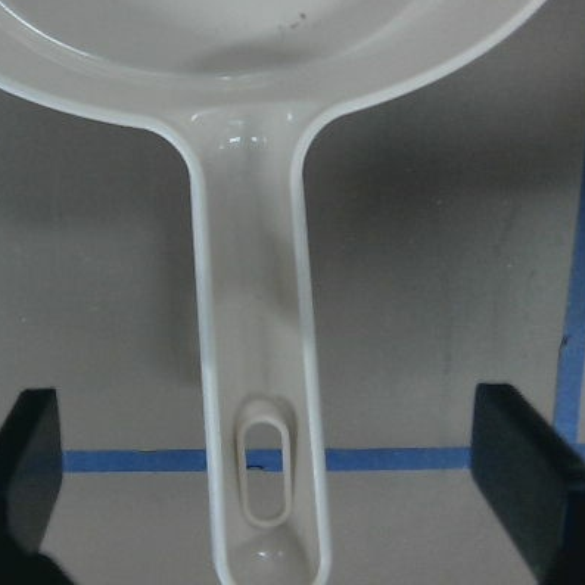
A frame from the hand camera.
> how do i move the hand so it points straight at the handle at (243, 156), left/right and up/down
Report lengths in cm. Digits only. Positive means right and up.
-0.4, +5.1
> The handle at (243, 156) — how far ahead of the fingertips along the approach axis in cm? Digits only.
4.0
